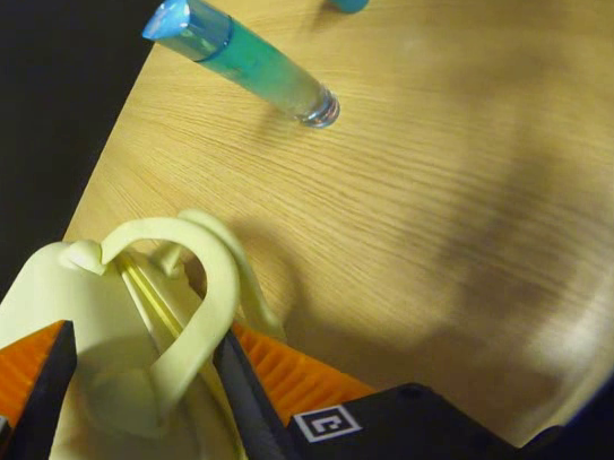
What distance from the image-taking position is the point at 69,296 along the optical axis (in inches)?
6.23

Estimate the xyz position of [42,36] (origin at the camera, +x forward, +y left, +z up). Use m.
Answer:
(0.373, 0.386, 0.347)

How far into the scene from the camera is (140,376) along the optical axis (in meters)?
0.128

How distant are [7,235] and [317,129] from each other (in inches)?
22.80

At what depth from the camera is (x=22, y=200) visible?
47.3 cm

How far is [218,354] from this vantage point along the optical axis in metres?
0.139

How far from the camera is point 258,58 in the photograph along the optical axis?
0.189 metres

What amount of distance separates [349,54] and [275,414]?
0.274 metres

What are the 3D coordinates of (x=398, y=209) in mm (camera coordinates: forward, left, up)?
(218, -57, 11)

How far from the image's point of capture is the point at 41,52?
1.263 ft

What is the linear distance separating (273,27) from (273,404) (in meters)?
0.380

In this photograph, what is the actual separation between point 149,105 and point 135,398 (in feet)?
1.637

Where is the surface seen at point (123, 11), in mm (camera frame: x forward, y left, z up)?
(459, 281, 432)

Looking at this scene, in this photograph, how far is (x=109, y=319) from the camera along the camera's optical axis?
0.155 meters

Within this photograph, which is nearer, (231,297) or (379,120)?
(231,297)

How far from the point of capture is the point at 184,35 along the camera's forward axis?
150 millimetres

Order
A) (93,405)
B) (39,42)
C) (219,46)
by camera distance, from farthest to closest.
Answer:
(39,42), (219,46), (93,405)

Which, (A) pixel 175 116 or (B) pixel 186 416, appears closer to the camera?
(B) pixel 186 416

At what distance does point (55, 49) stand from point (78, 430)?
0.602 metres

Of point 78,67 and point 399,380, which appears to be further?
point 78,67

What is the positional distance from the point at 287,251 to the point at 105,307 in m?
0.136

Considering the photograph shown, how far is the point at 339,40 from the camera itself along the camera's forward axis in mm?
271

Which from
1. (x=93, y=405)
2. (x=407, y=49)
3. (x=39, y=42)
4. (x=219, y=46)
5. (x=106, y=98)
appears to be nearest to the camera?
(x=93, y=405)
